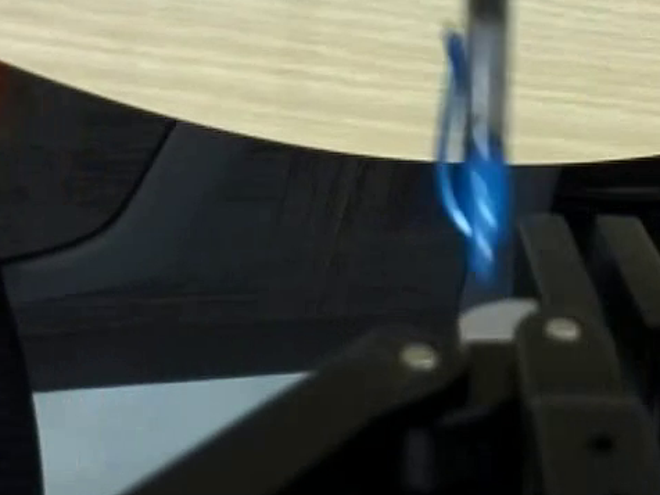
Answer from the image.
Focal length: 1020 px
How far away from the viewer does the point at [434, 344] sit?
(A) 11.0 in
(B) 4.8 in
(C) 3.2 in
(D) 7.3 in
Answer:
(B)
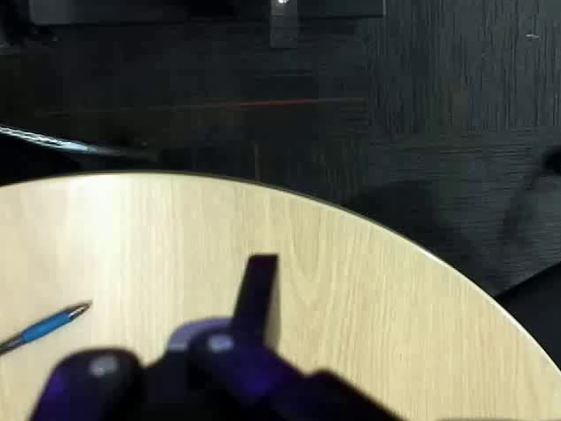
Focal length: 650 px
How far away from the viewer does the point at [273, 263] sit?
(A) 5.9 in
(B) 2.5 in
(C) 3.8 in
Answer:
(A)
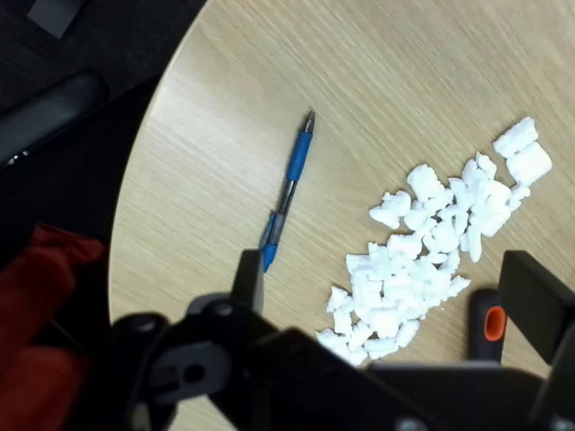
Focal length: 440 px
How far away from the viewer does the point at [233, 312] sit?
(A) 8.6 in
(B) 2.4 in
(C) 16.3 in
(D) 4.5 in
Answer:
(D)
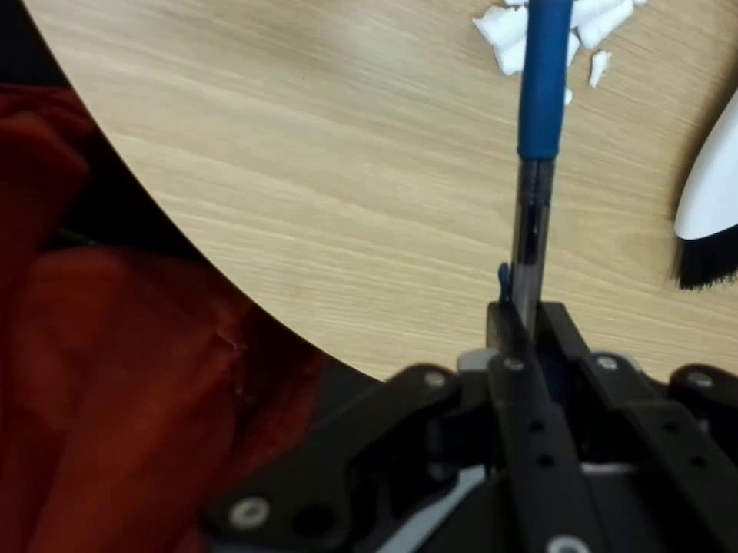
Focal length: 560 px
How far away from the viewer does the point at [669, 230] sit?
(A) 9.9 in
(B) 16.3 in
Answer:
(B)
